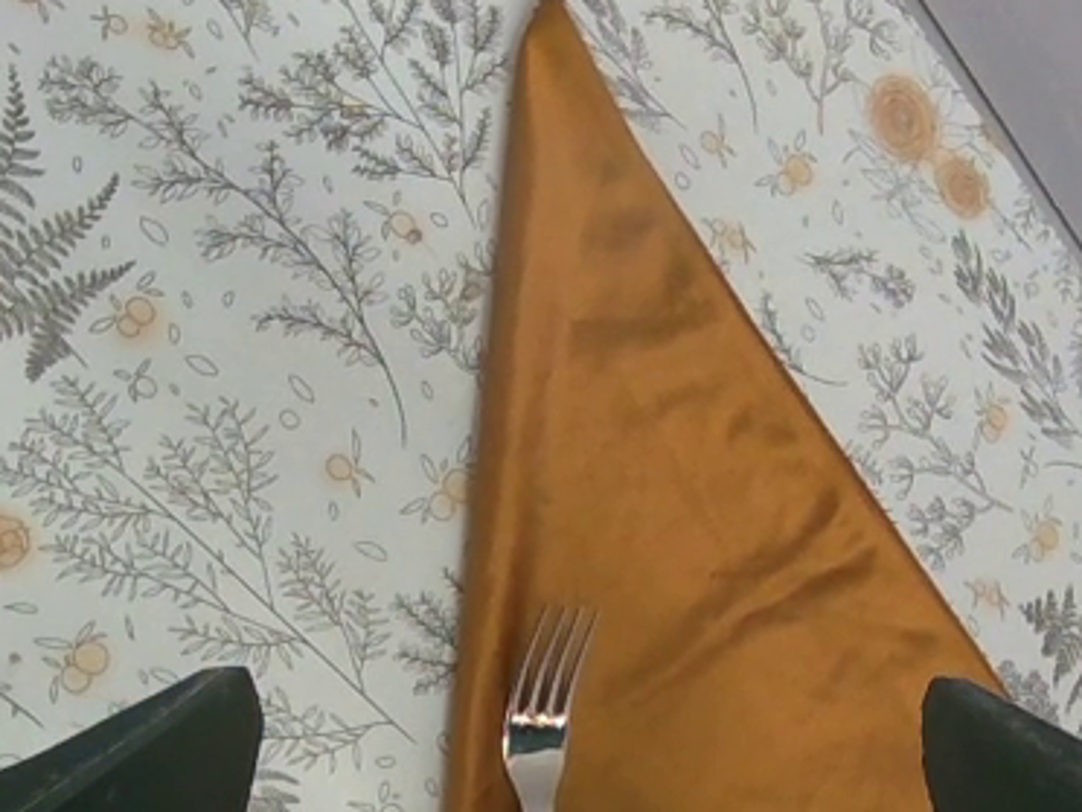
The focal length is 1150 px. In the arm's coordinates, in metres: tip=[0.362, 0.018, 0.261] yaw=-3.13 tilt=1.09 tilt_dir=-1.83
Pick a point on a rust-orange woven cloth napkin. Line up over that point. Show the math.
Rust-orange woven cloth napkin: at (661, 484)
Where the gripper would land: (251, 724)
Error right in the picture ~ 0.144 m
Error up in the picture ~ 0.091 m
Picture right, in the arm's axes = (cos(yaw), sin(yaw)) = (cos(-3.13), sin(-3.13)) = (-1.000, -0.012)
Picture up, in the arm's axes = (-sin(yaw), cos(yaw)) = (0.012, -1.000)
Move = error right * picture right + error up * picture up = 0.144 * (-1.000, -0.012) + 0.091 * (0.012, -1.000) = (-0.143, -0.093) m
Target = tip + move = (0.362, 0.018) + (-0.143, -0.093) = (0.219, -0.075) m
Length of the move = sqrt((-0.143)**2 + (-0.093)**2) = 0.171 m
Already lined up (within 0.02 m)? 0.171 >= 0.02, so no
